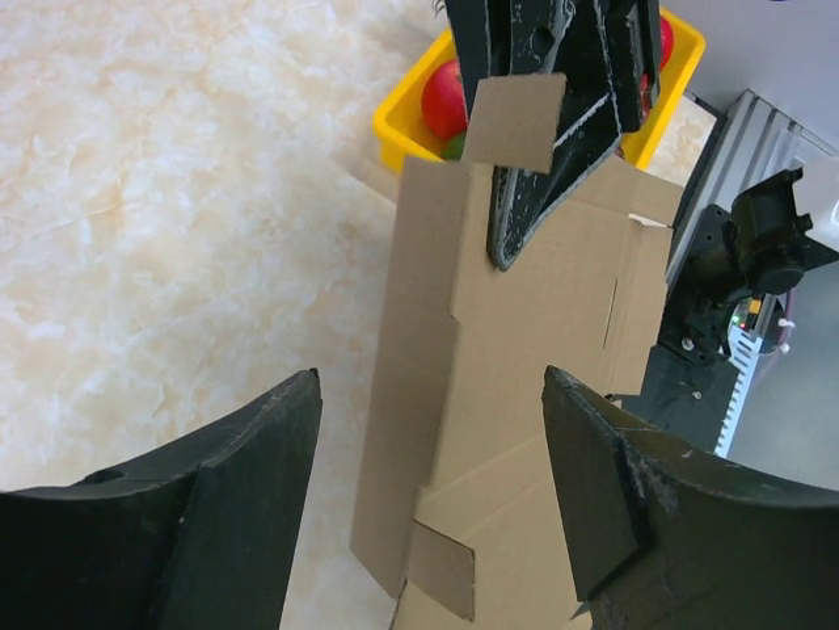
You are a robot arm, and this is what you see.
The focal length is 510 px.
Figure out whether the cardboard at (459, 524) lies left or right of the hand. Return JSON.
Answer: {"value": "right"}
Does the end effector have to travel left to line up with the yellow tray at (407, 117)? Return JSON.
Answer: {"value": true}
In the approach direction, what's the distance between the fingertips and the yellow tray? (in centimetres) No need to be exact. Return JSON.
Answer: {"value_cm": 40}
